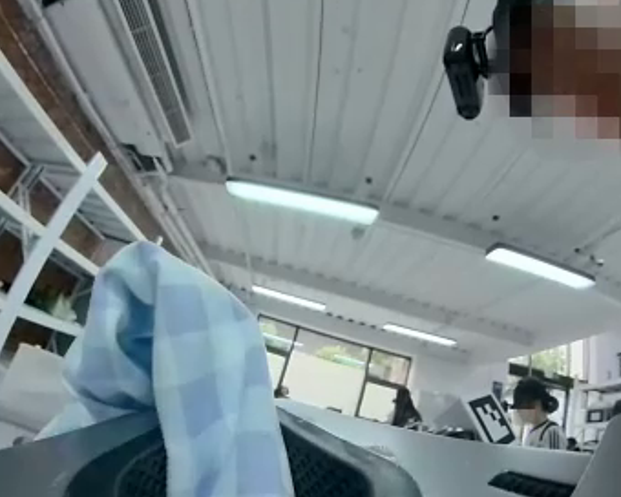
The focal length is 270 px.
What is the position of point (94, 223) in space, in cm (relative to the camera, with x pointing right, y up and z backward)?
(-185.8, 25.0, -192.3)

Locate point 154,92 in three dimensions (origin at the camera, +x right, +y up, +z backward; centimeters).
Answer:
(-98.8, 109.7, -154.0)

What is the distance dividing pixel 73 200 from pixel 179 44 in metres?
1.280

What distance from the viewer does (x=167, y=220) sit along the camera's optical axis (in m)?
2.903

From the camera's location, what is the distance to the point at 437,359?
597.2cm

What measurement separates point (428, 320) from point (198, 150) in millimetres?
3925

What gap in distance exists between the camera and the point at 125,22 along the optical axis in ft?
3.577

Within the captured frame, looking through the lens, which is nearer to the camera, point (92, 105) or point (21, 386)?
point (21, 386)

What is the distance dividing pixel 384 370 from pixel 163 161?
578.0 cm

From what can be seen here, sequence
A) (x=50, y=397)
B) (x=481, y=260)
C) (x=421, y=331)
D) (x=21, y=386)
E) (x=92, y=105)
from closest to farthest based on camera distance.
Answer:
(x=21, y=386) → (x=50, y=397) → (x=92, y=105) → (x=481, y=260) → (x=421, y=331)

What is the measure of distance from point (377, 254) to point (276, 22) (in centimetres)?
264.1

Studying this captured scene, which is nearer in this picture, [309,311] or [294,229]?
[294,229]

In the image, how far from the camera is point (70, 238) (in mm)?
1740

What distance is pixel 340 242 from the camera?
11.096 ft

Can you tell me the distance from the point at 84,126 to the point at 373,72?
2177mm

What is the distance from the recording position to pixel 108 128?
1.823 meters

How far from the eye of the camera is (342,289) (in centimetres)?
427.1

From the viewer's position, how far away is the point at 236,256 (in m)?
4.308

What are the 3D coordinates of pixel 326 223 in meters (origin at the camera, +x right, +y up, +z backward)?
(0.174, 0.271, -3.119)

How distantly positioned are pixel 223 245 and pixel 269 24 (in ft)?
10.799

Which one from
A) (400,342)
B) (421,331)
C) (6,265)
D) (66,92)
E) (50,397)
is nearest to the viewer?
(50,397)

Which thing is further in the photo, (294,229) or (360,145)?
(294,229)

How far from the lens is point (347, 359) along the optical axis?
19.170 feet
